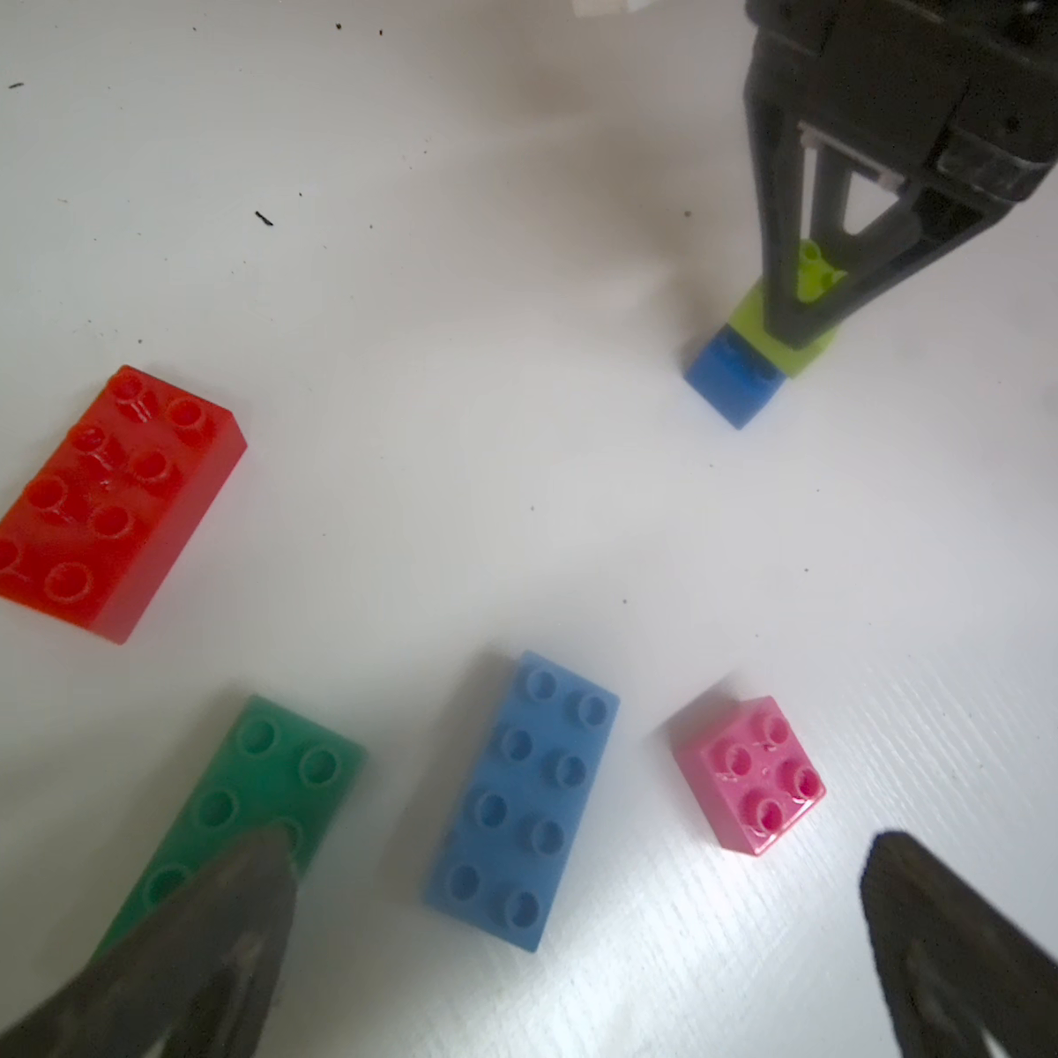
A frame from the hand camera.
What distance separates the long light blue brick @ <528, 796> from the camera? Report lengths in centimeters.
Along the camera's viewing axis, the long light blue brick @ <528, 796> is 15.5cm out.
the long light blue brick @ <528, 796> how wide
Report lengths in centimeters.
To grasp the long light blue brick @ <528, 796>, the gripper must open about 3.1cm.
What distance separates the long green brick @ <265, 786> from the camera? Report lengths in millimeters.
In this image, the depth of the long green brick @ <265, 786> is roughly 140mm.
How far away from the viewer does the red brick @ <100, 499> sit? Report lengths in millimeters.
In this image, the depth of the red brick @ <100, 499> is roughly 152mm.
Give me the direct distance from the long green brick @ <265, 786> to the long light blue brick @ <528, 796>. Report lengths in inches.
Going straight from the long green brick @ <265, 786> to the long light blue brick @ <528, 796> covers 2.5in.
